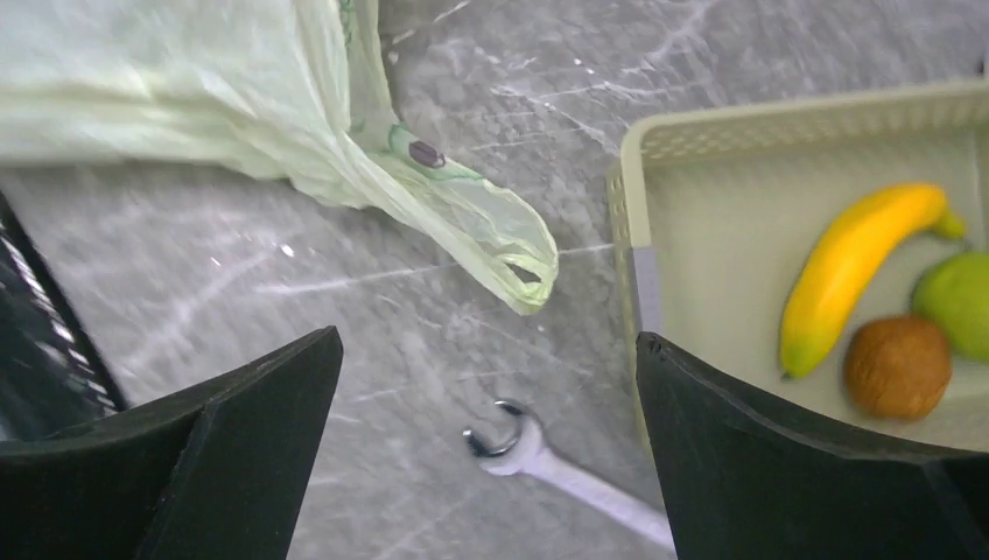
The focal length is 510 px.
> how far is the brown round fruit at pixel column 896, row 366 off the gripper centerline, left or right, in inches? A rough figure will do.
right: 10
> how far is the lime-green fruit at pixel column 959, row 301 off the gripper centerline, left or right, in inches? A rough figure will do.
right: 11
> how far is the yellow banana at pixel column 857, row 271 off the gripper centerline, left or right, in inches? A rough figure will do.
right: 9
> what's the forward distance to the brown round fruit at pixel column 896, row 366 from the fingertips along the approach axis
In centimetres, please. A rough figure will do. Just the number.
8
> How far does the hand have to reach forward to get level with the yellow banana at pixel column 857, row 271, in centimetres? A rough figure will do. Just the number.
12
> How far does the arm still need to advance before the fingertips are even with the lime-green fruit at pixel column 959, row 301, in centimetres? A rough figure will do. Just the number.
11
